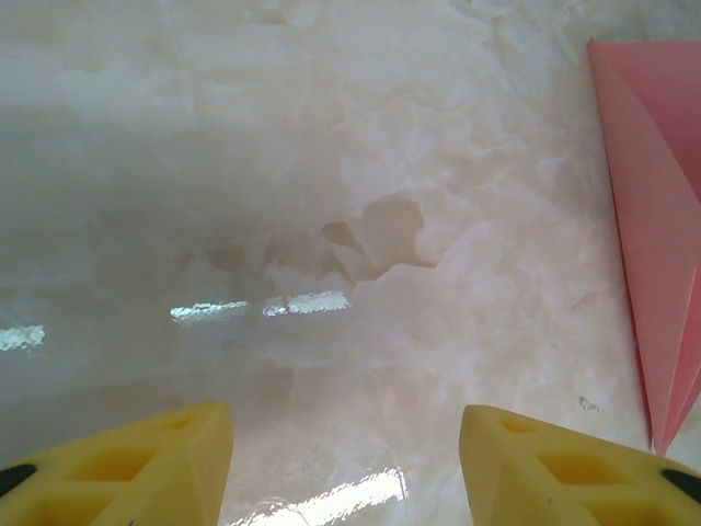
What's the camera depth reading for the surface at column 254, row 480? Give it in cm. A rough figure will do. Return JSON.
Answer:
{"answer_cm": 12}
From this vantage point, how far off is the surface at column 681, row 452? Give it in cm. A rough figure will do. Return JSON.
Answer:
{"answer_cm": 23}
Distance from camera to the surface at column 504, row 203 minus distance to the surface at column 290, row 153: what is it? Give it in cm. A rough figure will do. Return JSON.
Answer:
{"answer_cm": 4}
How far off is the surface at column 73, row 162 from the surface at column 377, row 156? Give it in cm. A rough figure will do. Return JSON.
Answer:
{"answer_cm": 9}
